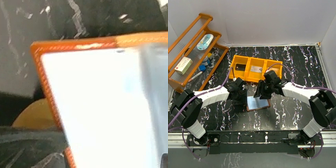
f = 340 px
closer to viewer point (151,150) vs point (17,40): point (151,150)
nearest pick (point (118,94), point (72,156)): point (118,94)
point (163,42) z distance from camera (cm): 16.2
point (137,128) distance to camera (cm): 18.5
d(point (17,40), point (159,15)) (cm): 11.2
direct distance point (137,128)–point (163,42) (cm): 5.1
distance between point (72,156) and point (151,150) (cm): 5.9
